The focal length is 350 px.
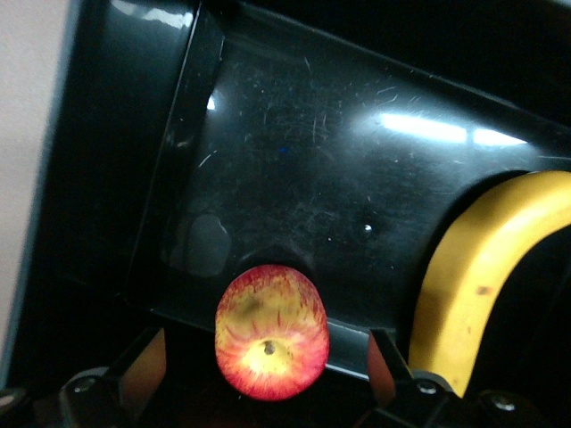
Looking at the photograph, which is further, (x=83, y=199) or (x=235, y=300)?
(x=235, y=300)

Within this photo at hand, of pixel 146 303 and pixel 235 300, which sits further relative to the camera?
pixel 146 303

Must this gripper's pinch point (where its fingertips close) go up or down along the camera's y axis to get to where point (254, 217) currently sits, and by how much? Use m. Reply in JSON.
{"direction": "up", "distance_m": 0.063}

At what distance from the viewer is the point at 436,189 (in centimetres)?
23.2

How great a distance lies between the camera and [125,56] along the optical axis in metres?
0.157

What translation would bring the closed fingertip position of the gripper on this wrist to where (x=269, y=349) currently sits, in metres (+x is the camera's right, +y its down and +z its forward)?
(0.000, 0.009, 0.022)

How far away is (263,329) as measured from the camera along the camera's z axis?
0.600 feet

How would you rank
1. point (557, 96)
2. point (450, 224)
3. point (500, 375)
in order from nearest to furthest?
point (557, 96) < point (450, 224) < point (500, 375)

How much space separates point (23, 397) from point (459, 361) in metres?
0.220

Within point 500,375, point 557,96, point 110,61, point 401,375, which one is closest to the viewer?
point 401,375

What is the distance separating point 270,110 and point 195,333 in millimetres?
167

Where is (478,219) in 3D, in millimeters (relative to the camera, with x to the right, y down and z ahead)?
(116, 1, 209)

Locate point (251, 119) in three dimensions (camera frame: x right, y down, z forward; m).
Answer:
(-0.024, -0.064, 0.224)

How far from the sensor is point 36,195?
13.6cm

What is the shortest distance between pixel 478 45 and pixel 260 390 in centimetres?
21.1

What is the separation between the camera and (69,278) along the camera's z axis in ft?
0.577

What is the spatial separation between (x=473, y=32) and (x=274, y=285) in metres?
0.160

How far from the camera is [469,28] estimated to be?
6.05 inches

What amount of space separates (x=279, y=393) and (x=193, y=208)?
0.129 m

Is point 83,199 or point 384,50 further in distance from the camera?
point 384,50

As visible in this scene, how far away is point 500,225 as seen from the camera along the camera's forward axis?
19.8 cm

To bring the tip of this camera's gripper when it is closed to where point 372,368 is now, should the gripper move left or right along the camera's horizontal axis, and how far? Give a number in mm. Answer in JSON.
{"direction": "right", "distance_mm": 45}

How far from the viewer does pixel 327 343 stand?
0.196 m

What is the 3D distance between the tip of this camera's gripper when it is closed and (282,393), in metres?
0.046

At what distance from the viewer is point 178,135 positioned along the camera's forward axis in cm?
22.8

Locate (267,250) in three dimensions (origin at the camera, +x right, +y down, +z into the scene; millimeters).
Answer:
(-15, 23, 243)

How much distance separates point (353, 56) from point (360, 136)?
0.049 m
